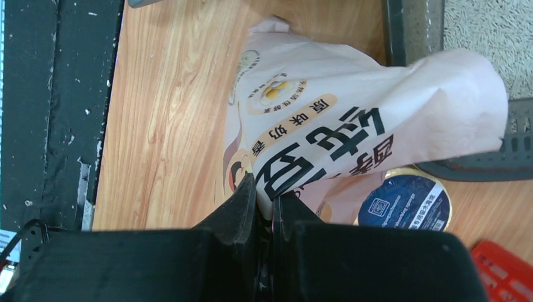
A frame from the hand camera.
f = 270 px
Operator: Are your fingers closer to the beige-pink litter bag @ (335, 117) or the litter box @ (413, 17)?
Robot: the beige-pink litter bag
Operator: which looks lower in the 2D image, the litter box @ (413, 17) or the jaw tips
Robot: the jaw tips
